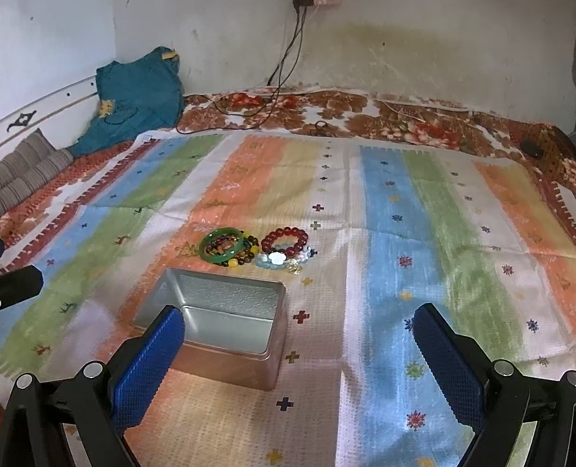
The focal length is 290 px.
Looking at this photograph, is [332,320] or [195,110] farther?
[195,110]

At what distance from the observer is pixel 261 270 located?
0.400 meters

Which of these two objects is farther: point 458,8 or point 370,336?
point 458,8

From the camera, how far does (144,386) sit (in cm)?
7.4

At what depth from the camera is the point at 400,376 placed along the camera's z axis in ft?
0.849

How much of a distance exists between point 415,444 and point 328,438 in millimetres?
88

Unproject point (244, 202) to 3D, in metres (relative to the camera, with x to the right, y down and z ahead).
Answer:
(-0.081, -0.056, 0.532)

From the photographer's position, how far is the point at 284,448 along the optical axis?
200mm

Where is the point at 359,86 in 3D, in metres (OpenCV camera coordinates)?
(0.258, -0.548, 0.954)

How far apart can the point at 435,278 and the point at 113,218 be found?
1.877 ft

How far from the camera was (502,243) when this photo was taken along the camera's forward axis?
0.420m

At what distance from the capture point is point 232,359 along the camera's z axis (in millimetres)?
230

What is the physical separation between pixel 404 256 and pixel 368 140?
47.7cm

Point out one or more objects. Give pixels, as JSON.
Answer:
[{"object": "red bead bracelet", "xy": [286, 241]}, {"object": "green bangle", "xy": [223, 244]}]

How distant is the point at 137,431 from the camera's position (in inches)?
7.97

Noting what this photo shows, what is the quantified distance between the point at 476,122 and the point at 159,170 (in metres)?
1.024

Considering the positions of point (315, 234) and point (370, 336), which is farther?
point (315, 234)

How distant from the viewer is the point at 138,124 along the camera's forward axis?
33.81 inches
